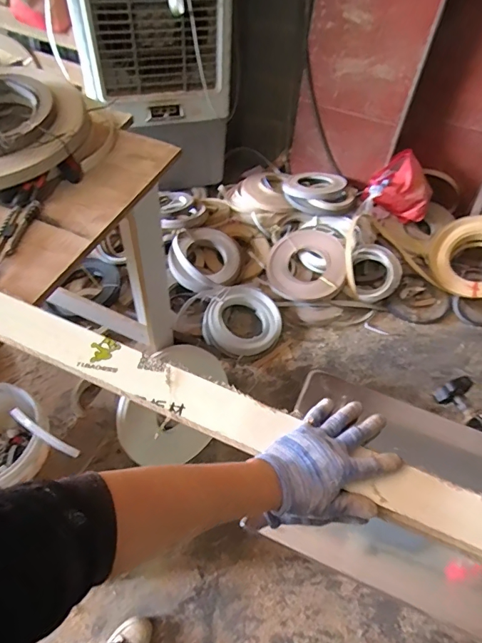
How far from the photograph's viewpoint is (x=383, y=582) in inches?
47.75

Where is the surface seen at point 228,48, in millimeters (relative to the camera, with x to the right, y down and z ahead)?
(-57, -1243, 2030)

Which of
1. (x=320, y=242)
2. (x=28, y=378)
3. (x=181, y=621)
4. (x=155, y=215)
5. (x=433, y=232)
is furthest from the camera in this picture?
(x=433, y=232)

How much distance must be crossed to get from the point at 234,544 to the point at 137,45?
83.64 inches

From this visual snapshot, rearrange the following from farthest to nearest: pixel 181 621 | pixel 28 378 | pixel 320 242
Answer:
pixel 320 242 → pixel 28 378 → pixel 181 621

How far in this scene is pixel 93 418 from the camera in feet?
4.152

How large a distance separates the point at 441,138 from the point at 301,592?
196.0 centimetres

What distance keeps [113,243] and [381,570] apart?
1685mm

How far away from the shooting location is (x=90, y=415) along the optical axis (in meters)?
1.271

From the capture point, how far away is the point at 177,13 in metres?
1.786

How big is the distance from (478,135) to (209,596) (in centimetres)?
212.2

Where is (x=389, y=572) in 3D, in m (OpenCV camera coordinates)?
(0.403, 0.679, 1.207)

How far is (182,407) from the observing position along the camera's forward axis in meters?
0.520

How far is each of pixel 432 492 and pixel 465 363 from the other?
4.506 ft

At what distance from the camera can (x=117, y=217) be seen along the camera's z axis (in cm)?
76.1

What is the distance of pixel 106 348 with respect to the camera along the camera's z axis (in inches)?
22.05

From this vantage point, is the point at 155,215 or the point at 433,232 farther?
the point at 433,232

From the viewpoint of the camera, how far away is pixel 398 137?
2.086 meters

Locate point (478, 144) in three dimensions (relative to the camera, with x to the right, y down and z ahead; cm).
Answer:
(108.5, -80.8, 203.2)

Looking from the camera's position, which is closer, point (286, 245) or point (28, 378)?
point (28, 378)

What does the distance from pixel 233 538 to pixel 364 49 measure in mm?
1951

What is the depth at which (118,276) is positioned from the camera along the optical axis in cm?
186.4

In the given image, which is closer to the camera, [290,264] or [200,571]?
[200,571]
